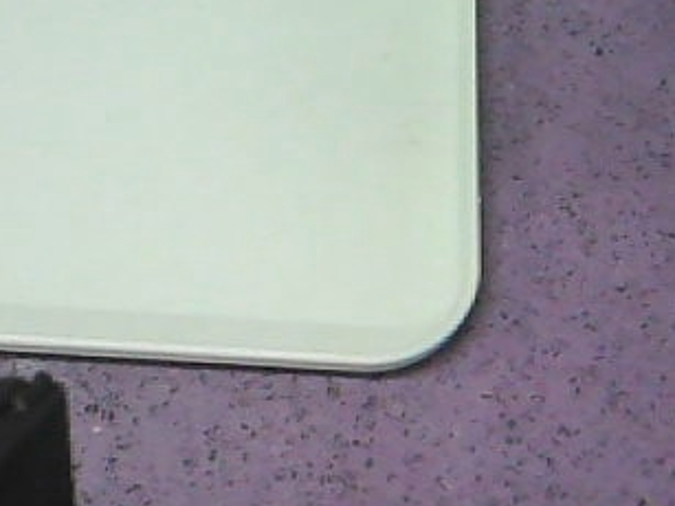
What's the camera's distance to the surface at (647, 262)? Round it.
35 centimetres
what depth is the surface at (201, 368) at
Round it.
32 centimetres
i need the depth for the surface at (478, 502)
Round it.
31 centimetres
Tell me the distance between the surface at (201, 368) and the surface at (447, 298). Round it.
8 centimetres
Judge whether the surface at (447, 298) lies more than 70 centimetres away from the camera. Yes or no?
no
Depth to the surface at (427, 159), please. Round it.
36 centimetres
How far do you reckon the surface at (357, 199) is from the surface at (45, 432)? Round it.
25 centimetres
